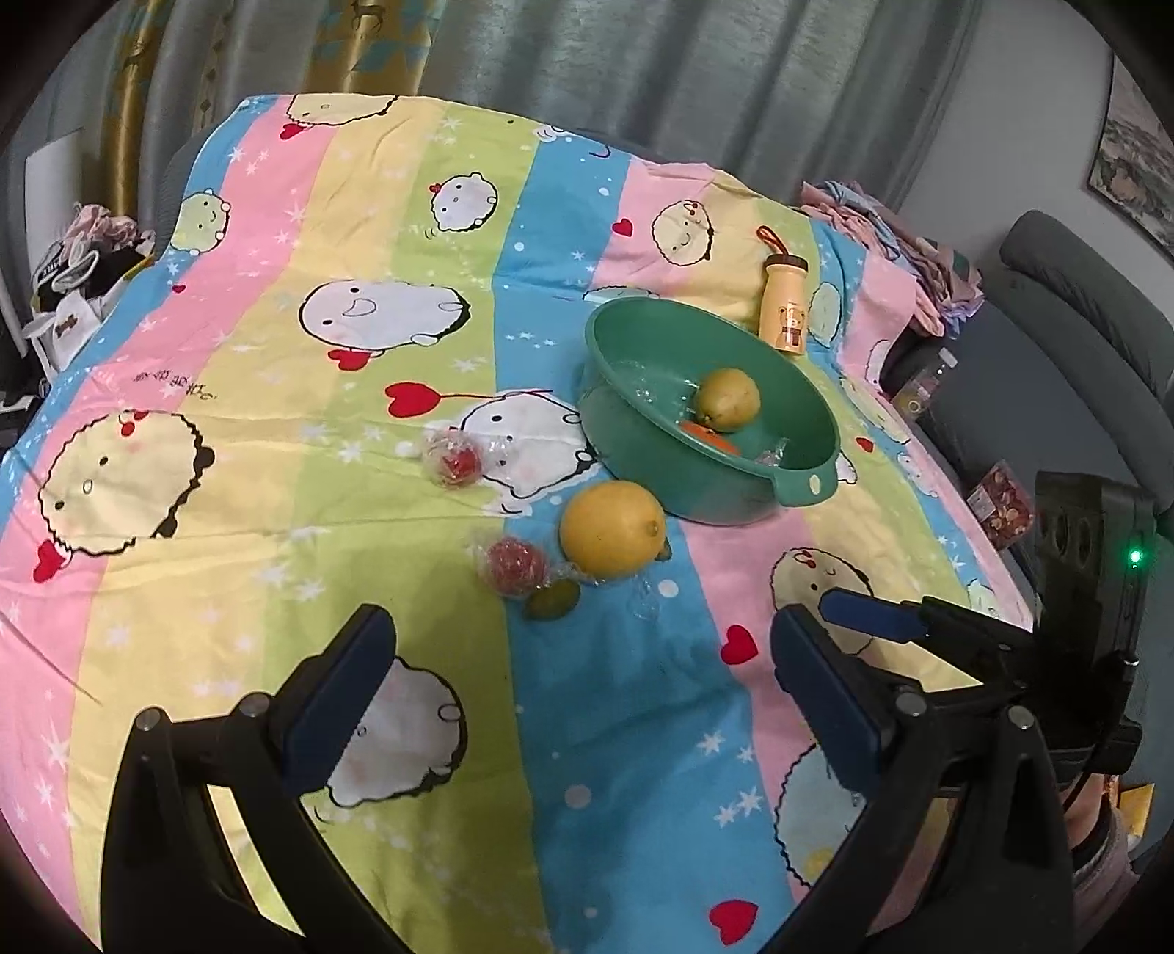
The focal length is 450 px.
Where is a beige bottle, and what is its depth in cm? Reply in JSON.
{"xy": [784, 299], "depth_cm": 53.2}
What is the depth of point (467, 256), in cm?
46.9
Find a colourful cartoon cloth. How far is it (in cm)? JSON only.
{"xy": [373, 269], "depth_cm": 42.7}
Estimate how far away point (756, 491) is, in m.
0.26
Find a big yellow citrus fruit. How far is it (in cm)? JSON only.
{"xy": [613, 531], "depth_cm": 22.0}
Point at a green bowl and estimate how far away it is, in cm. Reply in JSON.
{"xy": [650, 349], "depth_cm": 38.6}
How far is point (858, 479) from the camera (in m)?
0.41
